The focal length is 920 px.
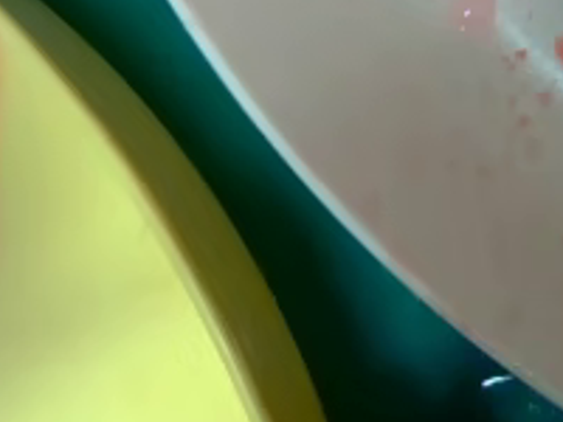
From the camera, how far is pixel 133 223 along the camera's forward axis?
11.2cm

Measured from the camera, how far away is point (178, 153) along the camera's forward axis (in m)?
0.107

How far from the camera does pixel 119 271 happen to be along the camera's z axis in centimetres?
11.5

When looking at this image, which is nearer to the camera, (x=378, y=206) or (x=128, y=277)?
(x=378, y=206)

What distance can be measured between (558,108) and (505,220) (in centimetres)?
1.1

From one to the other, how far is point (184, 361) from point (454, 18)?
0.053 meters

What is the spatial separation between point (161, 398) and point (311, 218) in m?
0.031

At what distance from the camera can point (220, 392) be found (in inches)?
4.30

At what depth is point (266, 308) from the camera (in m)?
0.104

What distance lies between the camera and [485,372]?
91 millimetres

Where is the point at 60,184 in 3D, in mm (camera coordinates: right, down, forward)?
(-26, -3, 118)

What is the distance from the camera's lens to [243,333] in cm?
9.9

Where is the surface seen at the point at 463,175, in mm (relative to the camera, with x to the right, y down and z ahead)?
(17, -3, 83)

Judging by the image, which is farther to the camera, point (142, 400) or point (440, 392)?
point (142, 400)

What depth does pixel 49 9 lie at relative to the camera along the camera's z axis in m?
0.118

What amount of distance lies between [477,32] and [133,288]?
0.176ft

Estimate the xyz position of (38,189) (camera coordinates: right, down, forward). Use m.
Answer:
(-0.030, -0.003, 0.122)

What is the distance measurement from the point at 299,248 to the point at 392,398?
0.064 feet

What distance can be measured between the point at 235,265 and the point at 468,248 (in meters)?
0.031

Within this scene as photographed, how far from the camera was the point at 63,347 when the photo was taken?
0.124 metres
